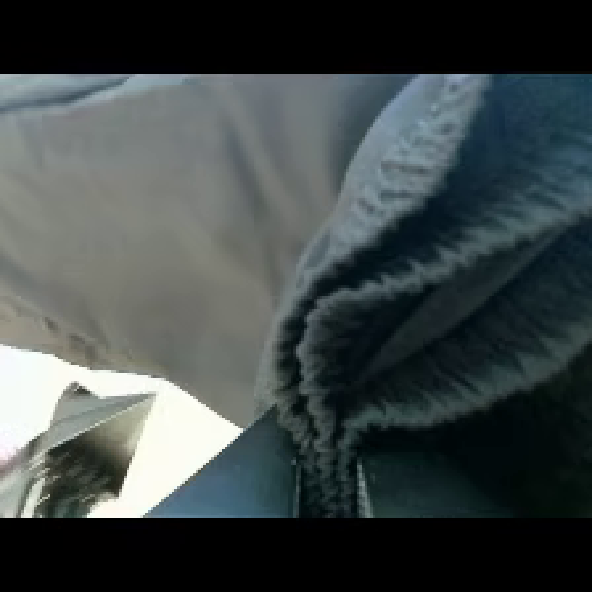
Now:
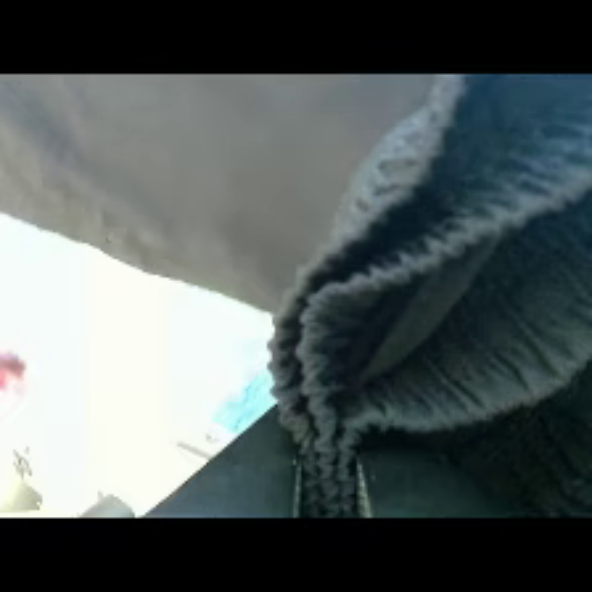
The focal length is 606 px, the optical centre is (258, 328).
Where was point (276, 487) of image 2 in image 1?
on the gripper
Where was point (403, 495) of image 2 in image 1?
on the gripper
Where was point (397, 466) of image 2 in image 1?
on the gripper
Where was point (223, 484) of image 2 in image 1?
on the gripper
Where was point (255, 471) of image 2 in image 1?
on the gripper
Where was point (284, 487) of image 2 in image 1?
on the gripper
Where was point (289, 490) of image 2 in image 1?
on the gripper
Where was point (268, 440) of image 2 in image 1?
on the gripper
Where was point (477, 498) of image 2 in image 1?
on the gripper
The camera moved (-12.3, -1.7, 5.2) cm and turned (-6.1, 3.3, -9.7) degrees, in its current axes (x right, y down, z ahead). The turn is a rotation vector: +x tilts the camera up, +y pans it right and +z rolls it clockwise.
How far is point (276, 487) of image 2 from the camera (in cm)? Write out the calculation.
In image 1: it moves with the camera, so can't triangulate
Estimated depth ≈ 10.8 cm
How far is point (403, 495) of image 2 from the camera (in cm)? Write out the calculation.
In image 1: it moves with the camera, so can't triangulate
Estimated depth ≈ 10.5 cm
